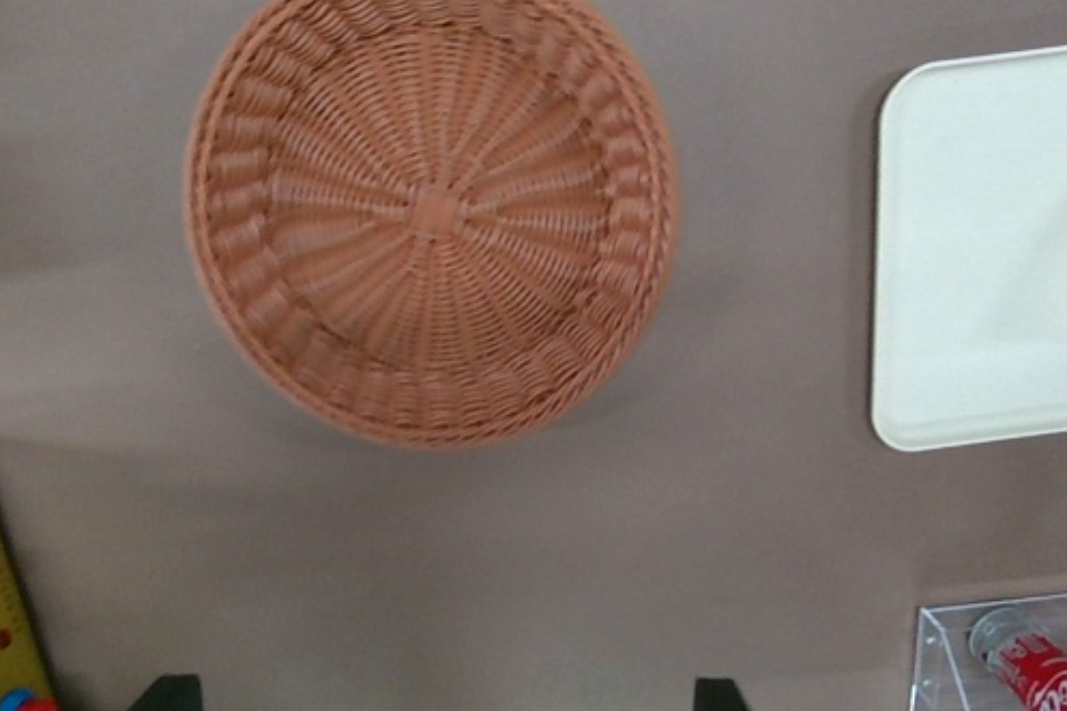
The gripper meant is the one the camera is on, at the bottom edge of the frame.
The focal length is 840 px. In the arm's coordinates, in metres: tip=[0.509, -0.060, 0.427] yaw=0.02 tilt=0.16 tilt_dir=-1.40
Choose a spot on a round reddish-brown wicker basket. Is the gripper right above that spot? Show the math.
Round reddish-brown wicker basket: at (432, 175)
Where the gripper would land: (478, 305)
Error right in the picture ≈ -0.026 m
Error up in the picture ≈ 0.085 m
Picture right, in the arm's axes = (cos(yaw), sin(yaw)) = (cos(0.02), sin(0.02)) = (1.000, 0.020)
Picture up, in the arm's axes = (-sin(yaw), cos(yaw)) = (-0.020, 1.000)
Move = error right × picture right + error up × picture up = -0.026 × (1.000, 0.020) + 0.085 × (-0.020, 1.000) = (-0.028, 0.084) m
Goal = tip + move = (0.509, -0.060) + (-0.028, 0.084) = (0.481, 0.024) m
Distance to move = √((-0.028)² + 0.084²) = 0.089 m
Lined up (within 0.02 m)? 0.089 ≥ 0.02, so no
